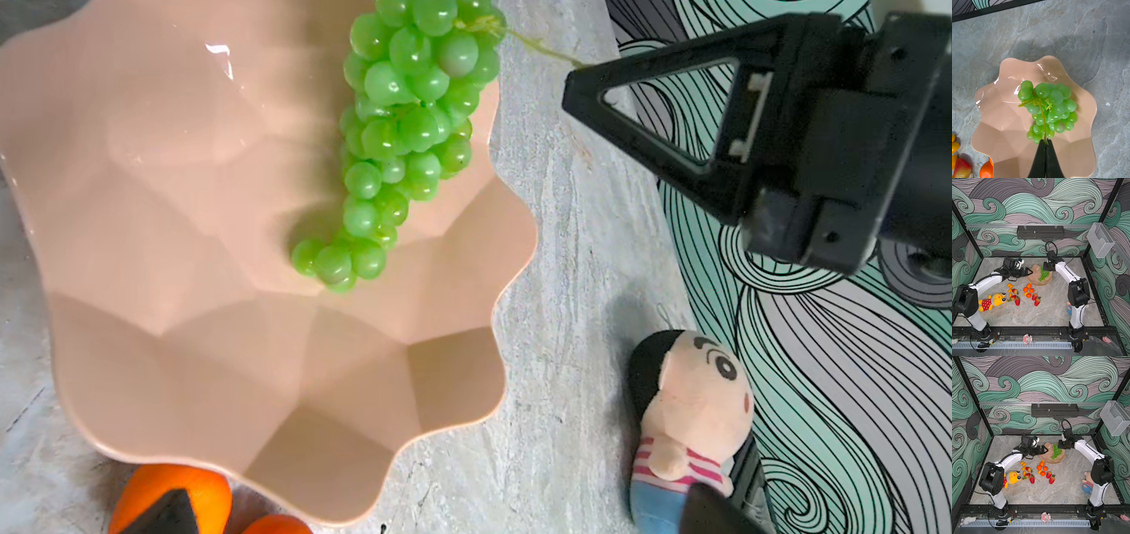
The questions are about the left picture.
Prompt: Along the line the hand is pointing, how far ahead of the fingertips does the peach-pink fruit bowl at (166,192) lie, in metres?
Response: Projected onto the approach axis, the distance from the fingertips to the peach-pink fruit bowl at (166,192) comes to 0.142m.

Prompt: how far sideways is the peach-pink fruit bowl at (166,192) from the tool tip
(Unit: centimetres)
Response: Seen from the wrist camera, the peach-pink fruit bowl at (166,192) is offset from the fingertips by 11.7cm left.

